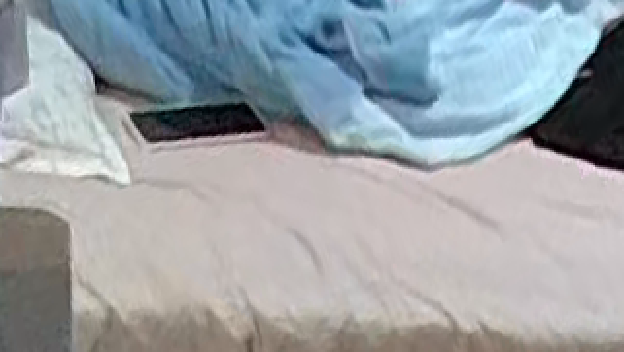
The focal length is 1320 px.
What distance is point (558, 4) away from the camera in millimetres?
1928

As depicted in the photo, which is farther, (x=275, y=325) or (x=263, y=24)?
(x=263, y=24)

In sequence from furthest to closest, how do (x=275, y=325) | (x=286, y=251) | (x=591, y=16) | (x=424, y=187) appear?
(x=591, y=16)
(x=424, y=187)
(x=286, y=251)
(x=275, y=325)

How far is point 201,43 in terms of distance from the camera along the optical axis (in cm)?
161.7

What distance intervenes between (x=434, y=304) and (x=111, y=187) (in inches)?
14.63

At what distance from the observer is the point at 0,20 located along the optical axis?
1.727 feet

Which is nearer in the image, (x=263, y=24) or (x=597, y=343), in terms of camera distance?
(x=597, y=343)

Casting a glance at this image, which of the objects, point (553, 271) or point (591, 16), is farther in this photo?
point (591, 16)

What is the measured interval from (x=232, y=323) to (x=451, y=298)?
0.24 meters

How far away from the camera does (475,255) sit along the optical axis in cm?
136.6

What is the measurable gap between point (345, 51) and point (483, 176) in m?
0.23

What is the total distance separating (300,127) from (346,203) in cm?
17.0

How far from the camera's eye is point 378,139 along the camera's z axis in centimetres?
157.0

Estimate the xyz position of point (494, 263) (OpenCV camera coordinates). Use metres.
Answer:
(0.183, 0.088, 1.353)

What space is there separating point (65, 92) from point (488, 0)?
2.241 ft

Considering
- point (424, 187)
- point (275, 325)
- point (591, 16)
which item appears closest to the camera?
point (275, 325)

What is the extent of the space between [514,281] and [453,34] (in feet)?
1.74

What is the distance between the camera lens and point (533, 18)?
1.88 m

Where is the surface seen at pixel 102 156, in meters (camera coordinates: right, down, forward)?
(-0.231, -0.021, 1.448)

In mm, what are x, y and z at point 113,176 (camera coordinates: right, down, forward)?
(-217, 0, 1439)

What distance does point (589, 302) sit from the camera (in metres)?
1.36

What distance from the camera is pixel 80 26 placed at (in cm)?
159.8

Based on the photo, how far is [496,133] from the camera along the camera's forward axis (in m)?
1.65
